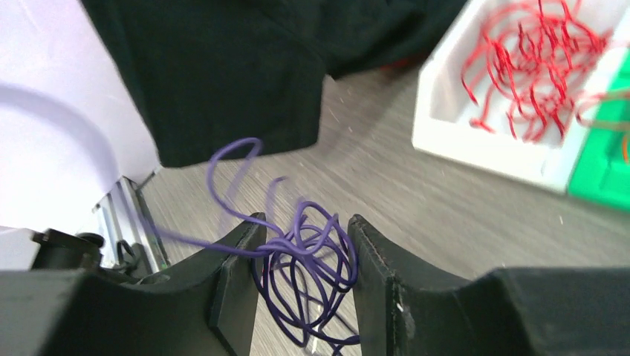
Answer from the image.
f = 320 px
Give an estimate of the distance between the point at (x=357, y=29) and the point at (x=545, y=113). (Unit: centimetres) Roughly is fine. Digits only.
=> 19
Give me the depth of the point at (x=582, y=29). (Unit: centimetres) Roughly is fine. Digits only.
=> 27
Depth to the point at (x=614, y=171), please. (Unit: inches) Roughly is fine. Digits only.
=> 8
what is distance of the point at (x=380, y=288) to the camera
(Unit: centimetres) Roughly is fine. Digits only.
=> 8
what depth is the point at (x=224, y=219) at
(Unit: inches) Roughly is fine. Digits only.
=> 17
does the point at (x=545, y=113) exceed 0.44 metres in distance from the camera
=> No.
